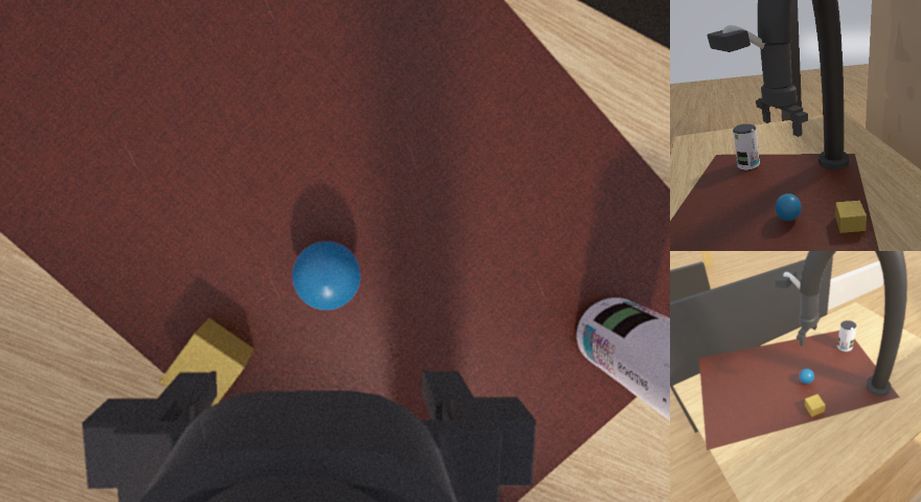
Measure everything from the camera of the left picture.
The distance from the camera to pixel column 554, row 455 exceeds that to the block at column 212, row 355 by 5.5 cm.
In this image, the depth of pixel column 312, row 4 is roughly 34.0 cm.
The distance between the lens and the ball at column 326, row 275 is 32.3 cm.
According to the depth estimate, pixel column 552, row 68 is 34.5 cm from the camera.
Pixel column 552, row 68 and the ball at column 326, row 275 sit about 25.9 cm from each other.
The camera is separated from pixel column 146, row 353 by 39.7 cm.
